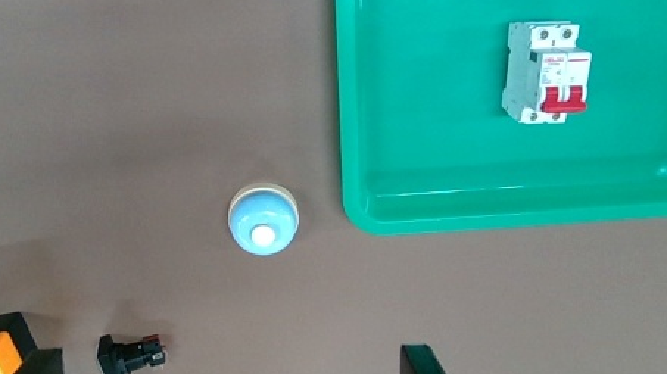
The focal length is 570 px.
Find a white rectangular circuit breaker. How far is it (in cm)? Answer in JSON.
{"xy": [546, 80], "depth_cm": 41.6}
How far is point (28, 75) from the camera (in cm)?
48.4
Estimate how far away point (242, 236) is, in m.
0.500
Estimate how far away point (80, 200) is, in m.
0.525
